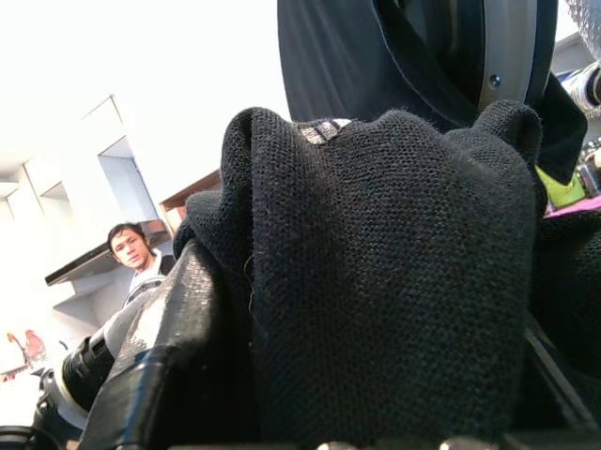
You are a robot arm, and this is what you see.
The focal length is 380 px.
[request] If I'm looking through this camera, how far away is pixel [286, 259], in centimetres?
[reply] 5.7 cm
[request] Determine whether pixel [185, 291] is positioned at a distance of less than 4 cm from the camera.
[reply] no
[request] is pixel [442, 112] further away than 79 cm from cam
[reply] no
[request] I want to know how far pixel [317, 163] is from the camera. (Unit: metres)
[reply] 0.068 m
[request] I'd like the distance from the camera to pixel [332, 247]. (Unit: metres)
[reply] 0.060 m
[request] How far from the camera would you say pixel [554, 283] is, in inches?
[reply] 2.8 in
